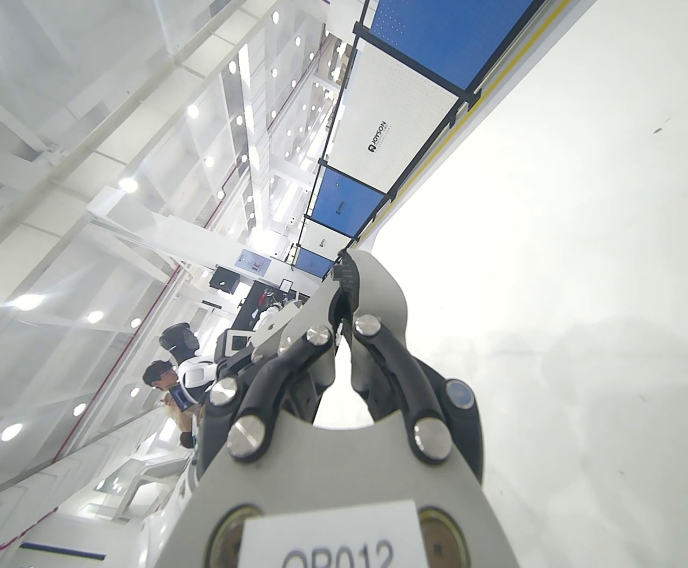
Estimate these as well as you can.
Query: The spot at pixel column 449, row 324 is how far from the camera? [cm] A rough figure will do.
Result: ~26 centimeters.
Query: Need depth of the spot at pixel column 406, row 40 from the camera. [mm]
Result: ~1780 millimeters.
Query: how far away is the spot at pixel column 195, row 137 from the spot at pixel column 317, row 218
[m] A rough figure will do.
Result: ~4.48 meters.
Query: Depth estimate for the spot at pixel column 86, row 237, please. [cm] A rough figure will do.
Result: ~448 centimeters.
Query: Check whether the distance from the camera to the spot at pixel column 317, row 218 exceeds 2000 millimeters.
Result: Yes.
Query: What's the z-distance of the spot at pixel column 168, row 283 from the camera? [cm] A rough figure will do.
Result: ~601 centimeters.
